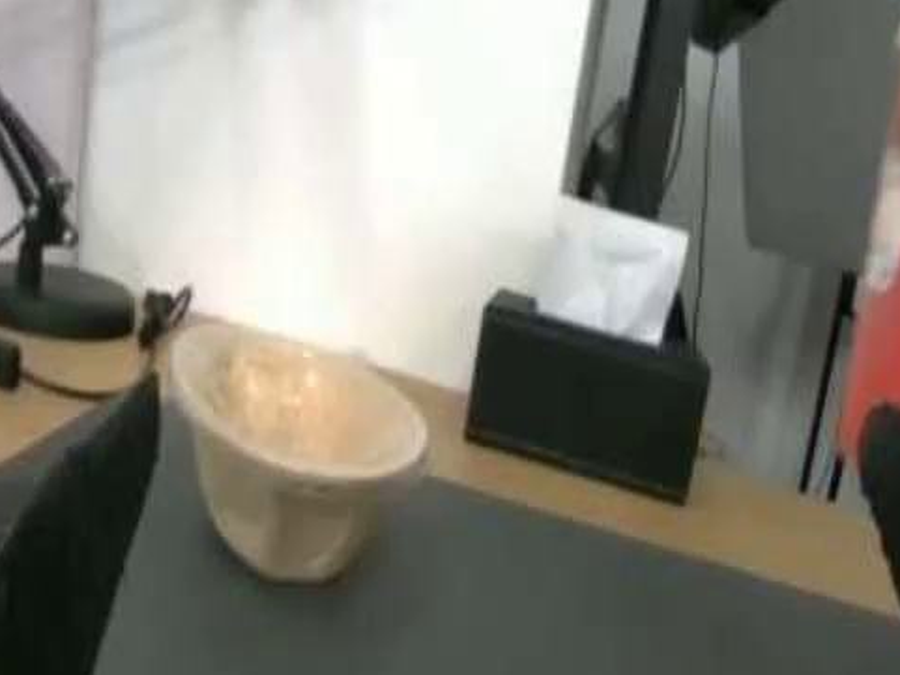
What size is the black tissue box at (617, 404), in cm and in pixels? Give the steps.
Real size ≈ 19.0 cm
Opposite edges: (476, 361), (698, 429)
Size in pixels = √((698 − 476)² + (429 − 361)²) = 232 px
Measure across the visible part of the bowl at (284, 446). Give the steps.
Real size ≈ 13.8 cm
Opposite edges: (169, 357), (375, 517)
Size in pixels = √((375 − 169)² + (517 − 357)²) = 261 px
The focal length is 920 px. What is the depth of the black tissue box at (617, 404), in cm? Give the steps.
Depth = focal length × real size ÷ size in pixels = 920 × 19.0 ÷ 232 = 75.3 cm
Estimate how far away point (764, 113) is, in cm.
200.3
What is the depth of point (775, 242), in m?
2.075
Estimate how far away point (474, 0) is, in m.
0.900
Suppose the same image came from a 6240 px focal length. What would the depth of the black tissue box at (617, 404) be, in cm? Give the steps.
Depth = focal length × real size ÷ size in pixels = 6240 × 19.0 ÷ 232 = 511.0 cm
